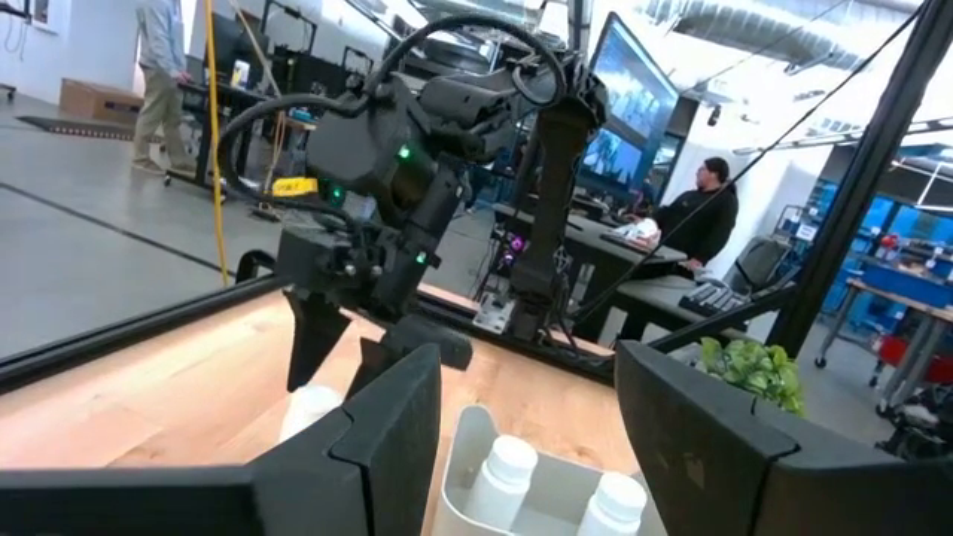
What would you say the width of the white cap at pixel 511,460 is? Tell me briefly. Answer: About 3.4 centimetres.
Let me know the depth of the white cap at pixel 511,460. Tell me briefly. Answer: The white cap at pixel 511,460 sits about 36.2 centimetres away.
